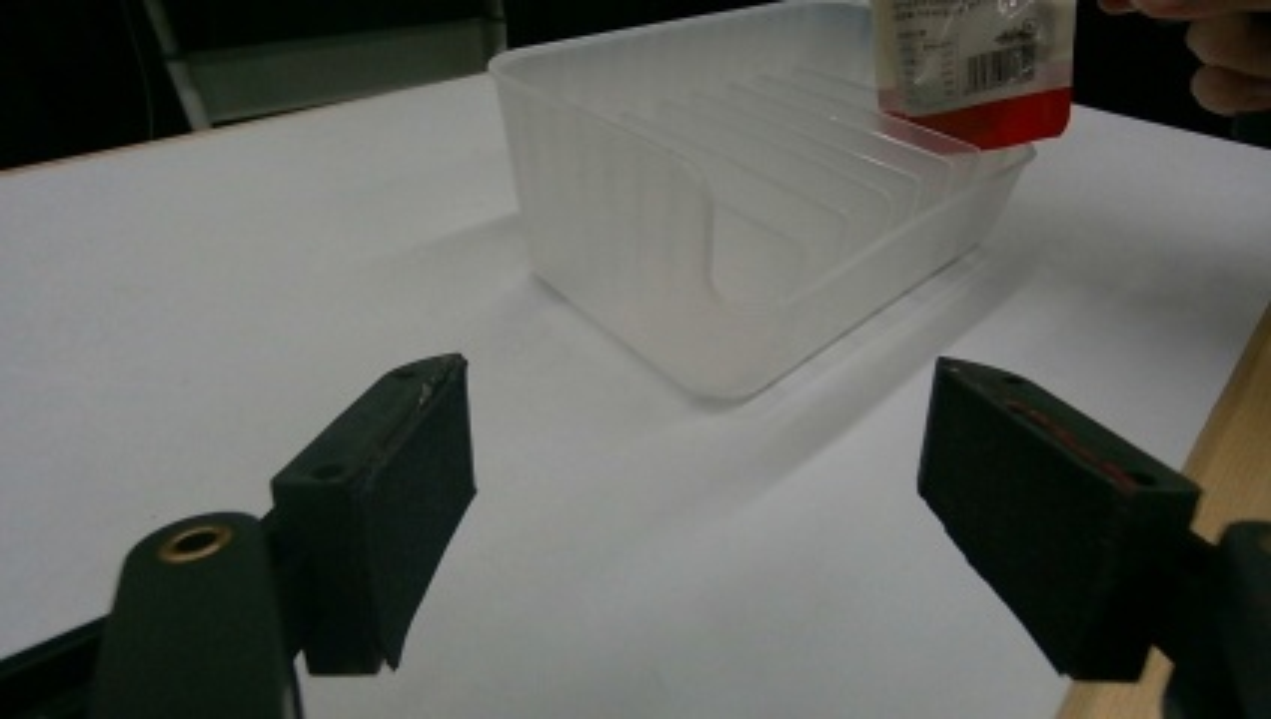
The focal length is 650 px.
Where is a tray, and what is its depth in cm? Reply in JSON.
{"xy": [601, 181], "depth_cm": 21.7}
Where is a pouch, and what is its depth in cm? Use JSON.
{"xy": [972, 61], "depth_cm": 28.6}
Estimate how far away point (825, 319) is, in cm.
24.5
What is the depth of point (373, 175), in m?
0.371
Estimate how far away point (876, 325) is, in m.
0.284
